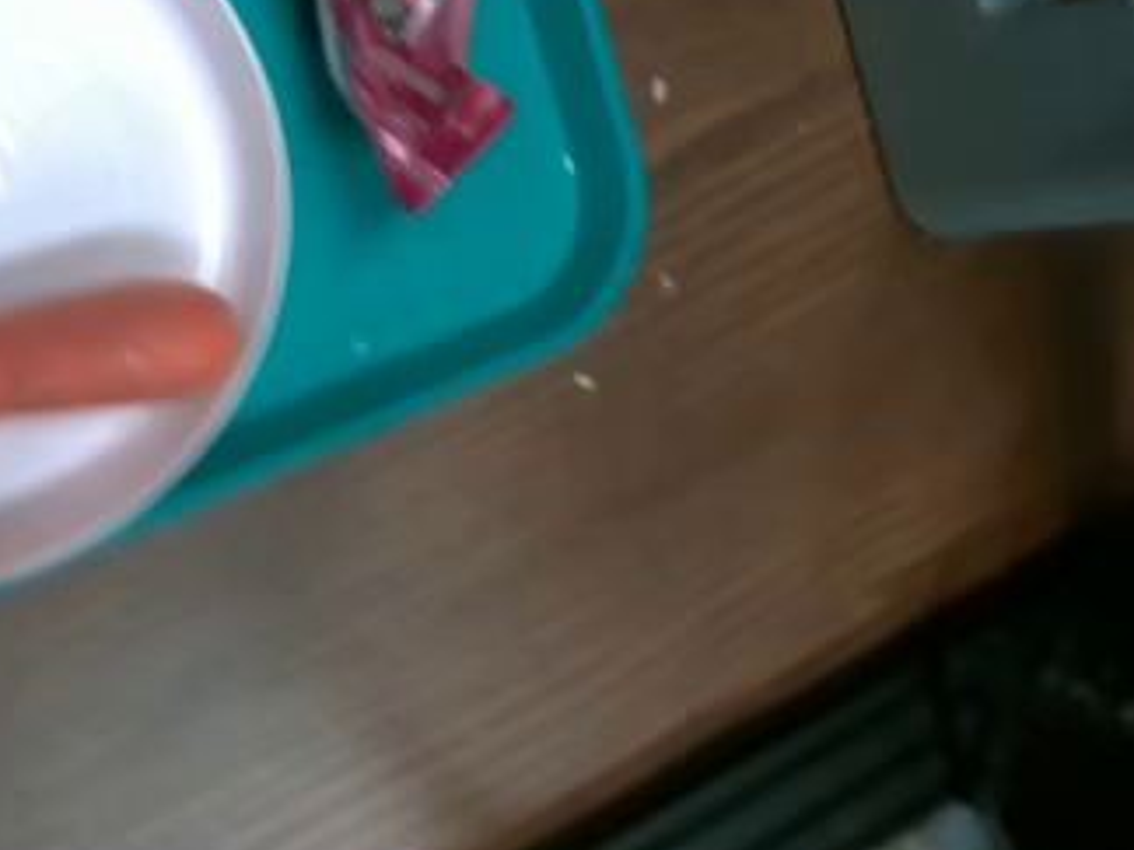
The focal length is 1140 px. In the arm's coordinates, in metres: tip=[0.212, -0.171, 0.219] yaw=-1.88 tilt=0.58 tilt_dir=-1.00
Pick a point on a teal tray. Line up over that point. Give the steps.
Teal tray: at (449, 295)
Where the gripper would land: (136, 418)
Offset right in the image: about 0.091 m
Offset up in the image: about 0.032 m
Image right, in the arm's axes = (cos(yaw), sin(yaw)) = (cos(-1.88), sin(-1.88)) = (-0.304, -0.953)
Image up, in the arm's axes = (-sin(yaw), cos(yaw)) = (0.953, -0.304)
Move = offset right * image right + offset up * image up = 0.091 * (-0.304, -0.953) + 0.032 * (0.953, -0.304) = (0.003, -0.096) m
Target = tip + move = (0.212, -0.171) + (0.003, -0.096) = (0.215, -0.267) m
Distance to move = sqrt(0.003^2 + (-0.096)^2) = 0.096 m
Lined up before moving (within 0.02 m)? 0.096 >= 0.02, so no
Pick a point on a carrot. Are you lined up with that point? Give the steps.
Carrot: at (138, 341)
Where the gripper would land: (136, 418)
Offset right in the image: about -0.002 m
Offset up in the image: about 0.022 m
Image right, in the arm's axes = (cos(yaw), sin(yaw)) = (cos(-1.88), sin(-1.88)) = (-0.304, -0.953)
Image up, in the arm's axes = (-sin(yaw), cos(yaw)) = (0.953, -0.304)
Move = offset right * image right + offset up * image up = -0.002 * (-0.304, -0.953) + 0.022 * (0.953, -0.304) = (0.022, -0.005) m
Target = tip + move = (0.212, -0.171) + (0.022, -0.005) = (0.234, -0.176) m
Distance to move = sqrt(0.022^2 + (-0.005)^2) = 0.023 m
Lined up (within 0.02 m)? 0.023 >= 0.02, so no
